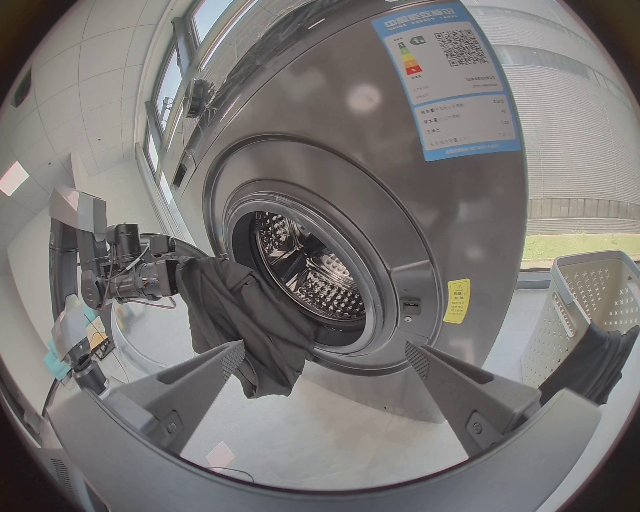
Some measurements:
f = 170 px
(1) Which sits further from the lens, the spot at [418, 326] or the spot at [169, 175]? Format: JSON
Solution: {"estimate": "spot at [169, 175]"}
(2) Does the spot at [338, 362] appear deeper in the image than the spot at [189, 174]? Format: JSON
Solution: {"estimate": true}
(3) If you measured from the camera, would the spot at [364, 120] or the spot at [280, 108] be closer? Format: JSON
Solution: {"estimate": "spot at [364, 120]"}
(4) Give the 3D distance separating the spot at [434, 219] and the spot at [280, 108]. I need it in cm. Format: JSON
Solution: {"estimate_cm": 15.9}
